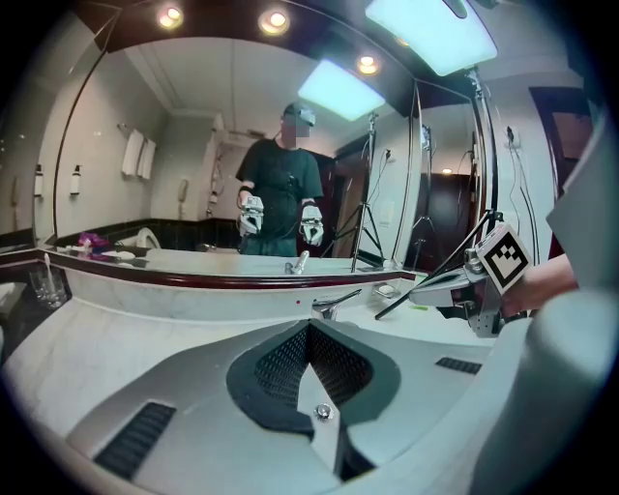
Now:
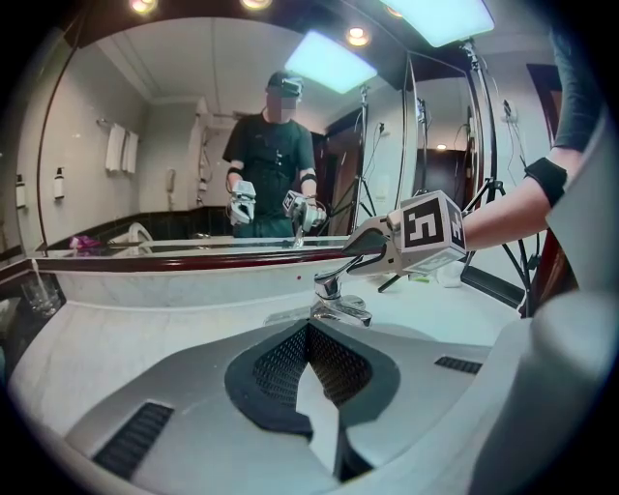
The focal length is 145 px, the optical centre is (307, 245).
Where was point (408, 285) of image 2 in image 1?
[406, 312]
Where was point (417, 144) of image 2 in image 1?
[421, 171]
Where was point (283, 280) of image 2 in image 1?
[284, 303]
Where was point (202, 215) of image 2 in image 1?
[210, 226]
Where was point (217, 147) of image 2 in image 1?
[230, 162]
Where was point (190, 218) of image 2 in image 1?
[198, 228]
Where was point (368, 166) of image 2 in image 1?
[373, 192]
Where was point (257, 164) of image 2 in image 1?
[268, 186]
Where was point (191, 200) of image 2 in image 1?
[201, 211]
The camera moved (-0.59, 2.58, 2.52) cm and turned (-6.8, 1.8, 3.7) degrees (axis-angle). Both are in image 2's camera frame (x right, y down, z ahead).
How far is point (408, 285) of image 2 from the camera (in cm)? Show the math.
In image 1: (406, 312)
Lens distortion: too large to triangulate
Estimated depth ~ 48.9 cm
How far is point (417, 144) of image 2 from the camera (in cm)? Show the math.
In image 1: (421, 171)
Lens distortion: too large to triangulate
Estimated depth ~ 68.0 cm
